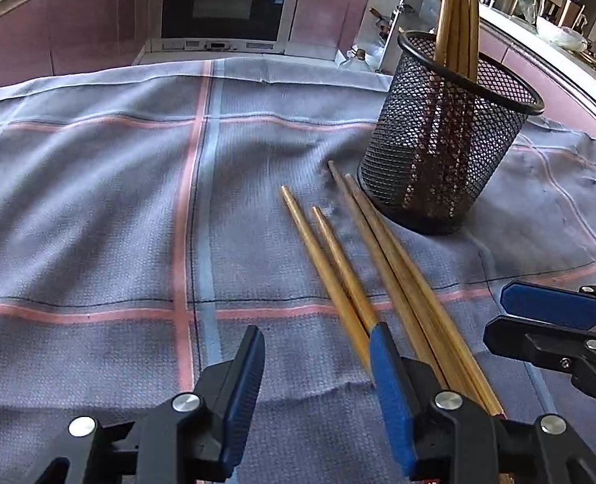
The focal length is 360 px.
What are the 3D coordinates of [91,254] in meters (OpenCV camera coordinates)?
(-0.099, 0.006, 0.151)

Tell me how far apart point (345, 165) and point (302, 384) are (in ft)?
0.482

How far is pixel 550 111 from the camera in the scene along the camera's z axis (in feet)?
2.242

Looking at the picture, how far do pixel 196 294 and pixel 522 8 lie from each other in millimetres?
1781

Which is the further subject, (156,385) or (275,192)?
(275,192)

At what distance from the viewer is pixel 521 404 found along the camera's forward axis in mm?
141

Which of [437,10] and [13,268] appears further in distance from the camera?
[437,10]

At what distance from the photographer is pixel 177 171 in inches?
7.69

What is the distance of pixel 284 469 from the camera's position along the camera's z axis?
11.1 cm

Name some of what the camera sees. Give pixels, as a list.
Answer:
- black mesh cup (448, 146)

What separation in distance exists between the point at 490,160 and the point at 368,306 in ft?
0.343

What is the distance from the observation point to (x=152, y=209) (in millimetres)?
175

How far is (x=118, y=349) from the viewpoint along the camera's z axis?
128 mm

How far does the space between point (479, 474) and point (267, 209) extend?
0.163m

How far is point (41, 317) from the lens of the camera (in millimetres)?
126

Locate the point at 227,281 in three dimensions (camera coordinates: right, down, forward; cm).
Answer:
(-3.2, 1.8, 15.9)

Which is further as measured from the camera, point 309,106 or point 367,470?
point 309,106

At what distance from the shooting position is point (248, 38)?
2.051 m
